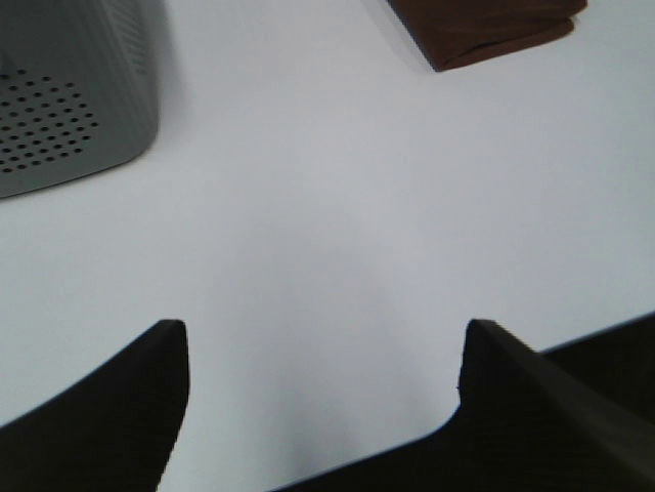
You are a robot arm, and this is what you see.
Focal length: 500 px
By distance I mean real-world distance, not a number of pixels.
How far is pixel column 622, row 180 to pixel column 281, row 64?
31.9 cm

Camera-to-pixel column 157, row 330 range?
10.9 cm

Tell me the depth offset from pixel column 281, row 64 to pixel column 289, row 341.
-13.4 cm

